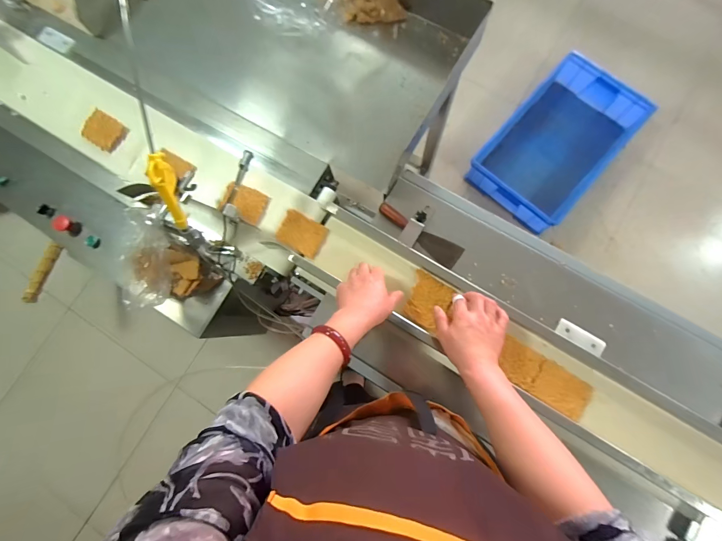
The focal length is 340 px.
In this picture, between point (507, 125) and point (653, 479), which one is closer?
point (653, 479)

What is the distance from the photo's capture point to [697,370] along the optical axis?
1.918 ft

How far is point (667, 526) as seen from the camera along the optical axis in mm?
544

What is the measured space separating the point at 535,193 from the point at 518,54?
60.1 cm

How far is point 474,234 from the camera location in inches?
25.51

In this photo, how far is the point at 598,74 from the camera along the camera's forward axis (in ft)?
4.25

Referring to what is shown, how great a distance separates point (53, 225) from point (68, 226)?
28mm

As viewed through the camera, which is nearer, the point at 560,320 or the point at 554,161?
the point at 560,320

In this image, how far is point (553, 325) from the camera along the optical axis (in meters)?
0.61

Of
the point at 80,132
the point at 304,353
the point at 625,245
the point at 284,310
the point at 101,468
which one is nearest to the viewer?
the point at 304,353

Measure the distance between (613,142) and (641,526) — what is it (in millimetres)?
1354

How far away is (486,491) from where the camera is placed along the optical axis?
26.9cm

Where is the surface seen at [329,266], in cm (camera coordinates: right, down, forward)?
(-6.1, -0.8, 66.5)

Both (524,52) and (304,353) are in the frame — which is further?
(524,52)

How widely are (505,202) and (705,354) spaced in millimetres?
827

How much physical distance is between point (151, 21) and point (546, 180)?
1.40m

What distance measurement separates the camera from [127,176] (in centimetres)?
73.9

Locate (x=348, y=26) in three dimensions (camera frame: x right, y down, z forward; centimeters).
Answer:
(-2.8, -54.7, 76.2)

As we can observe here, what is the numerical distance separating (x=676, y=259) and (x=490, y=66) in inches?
42.89

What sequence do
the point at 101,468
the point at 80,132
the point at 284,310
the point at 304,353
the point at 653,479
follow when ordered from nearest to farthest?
the point at 304,353 → the point at 653,479 → the point at 80,132 → the point at 284,310 → the point at 101,468

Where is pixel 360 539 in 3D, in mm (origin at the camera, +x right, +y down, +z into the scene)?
(0, 156, 197)

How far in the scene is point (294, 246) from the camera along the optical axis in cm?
66.4

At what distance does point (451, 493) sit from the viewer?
0.866 feet
